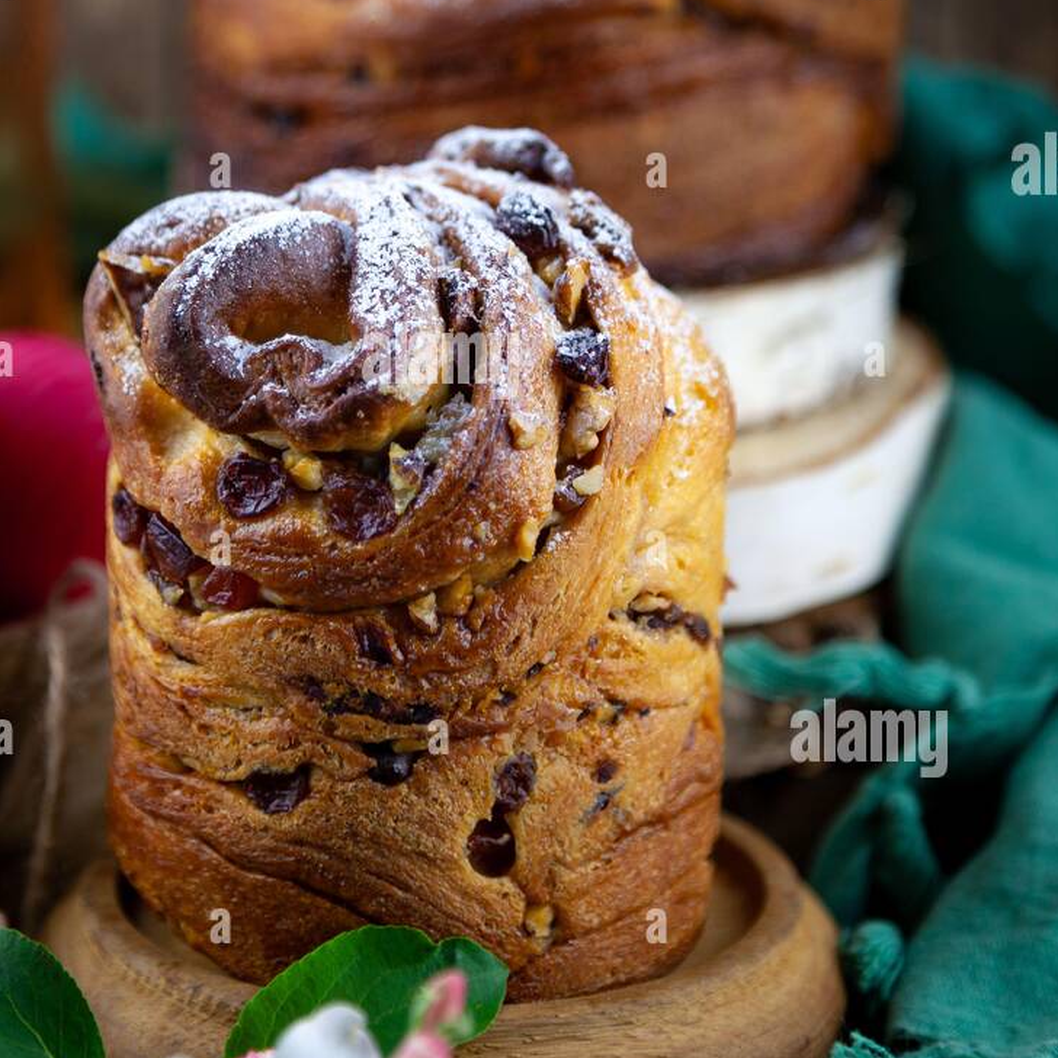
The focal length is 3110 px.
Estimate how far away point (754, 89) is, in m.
0.616
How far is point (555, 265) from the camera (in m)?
0.431
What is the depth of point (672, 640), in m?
0.441
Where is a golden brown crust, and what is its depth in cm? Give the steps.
Location: (413, 573)
Edge pixels: (359, 173), (516, 991)
Apparent size = sqrt((516 - 359)^2 + (991 - 173)^2) = 833 px
Actual size ≈ 11.5 cm
Distance = focal length * actual size / apparent size = 3110 * 11.5 / 833 = 42.9 cm
